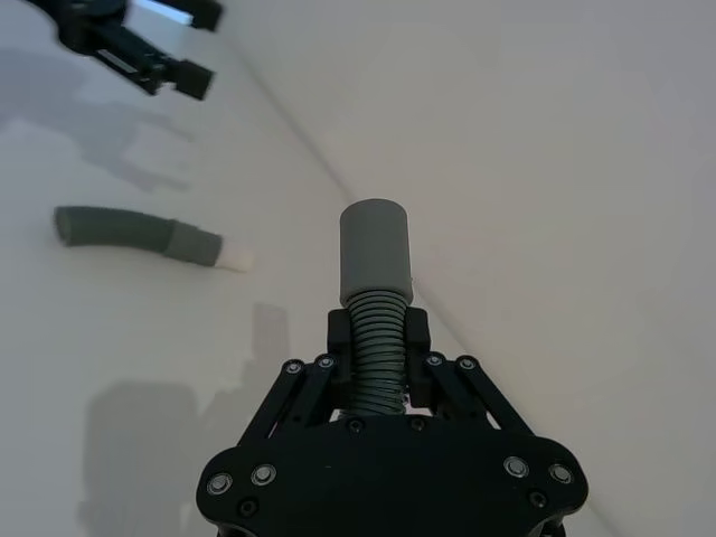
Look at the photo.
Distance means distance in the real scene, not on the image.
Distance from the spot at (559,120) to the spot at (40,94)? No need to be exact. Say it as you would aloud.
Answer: forty-six centimetres
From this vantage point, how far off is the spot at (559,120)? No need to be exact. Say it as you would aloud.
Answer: forty-two centimetres
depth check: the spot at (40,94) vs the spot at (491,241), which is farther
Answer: the spot at (491,241)
